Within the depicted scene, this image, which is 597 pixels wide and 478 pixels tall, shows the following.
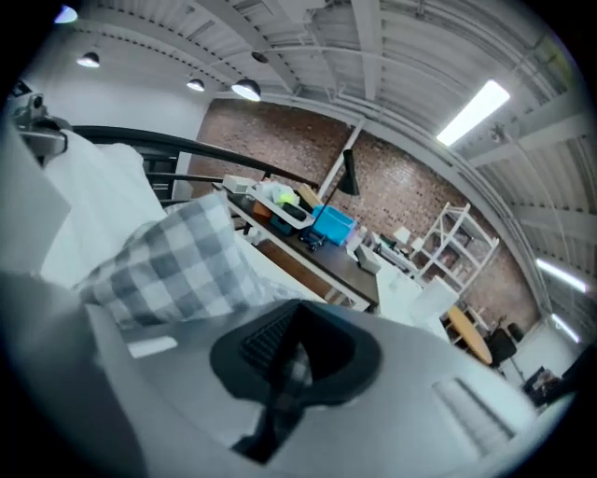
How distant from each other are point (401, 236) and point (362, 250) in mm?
1278

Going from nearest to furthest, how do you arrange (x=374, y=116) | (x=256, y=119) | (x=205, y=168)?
1. (x=374, y=116)
2. (x=256, y=119)
3. (x=205, y=168)

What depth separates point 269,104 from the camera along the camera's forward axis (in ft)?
9.464

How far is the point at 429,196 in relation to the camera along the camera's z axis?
1.950m

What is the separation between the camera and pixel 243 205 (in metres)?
0.775

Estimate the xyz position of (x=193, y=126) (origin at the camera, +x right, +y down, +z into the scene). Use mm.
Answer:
(-4104, -4092, 3869)

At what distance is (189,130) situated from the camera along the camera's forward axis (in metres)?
3.847

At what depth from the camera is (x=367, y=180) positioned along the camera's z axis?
2382 mm

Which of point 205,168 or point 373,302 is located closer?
point 373,302

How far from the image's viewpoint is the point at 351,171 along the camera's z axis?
60.9 cm

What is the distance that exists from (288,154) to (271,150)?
1.626 feet

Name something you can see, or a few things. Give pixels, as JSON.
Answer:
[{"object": "pillowcase", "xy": [168, 265]}]

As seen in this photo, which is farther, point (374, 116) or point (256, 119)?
point (256, 119)

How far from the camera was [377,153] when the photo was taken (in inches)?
86.93

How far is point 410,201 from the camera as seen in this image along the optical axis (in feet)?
6.940

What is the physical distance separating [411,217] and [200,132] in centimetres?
741.9

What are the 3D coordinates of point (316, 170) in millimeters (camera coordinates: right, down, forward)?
(341, -1278, 2744)

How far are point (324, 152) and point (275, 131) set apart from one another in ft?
4.587
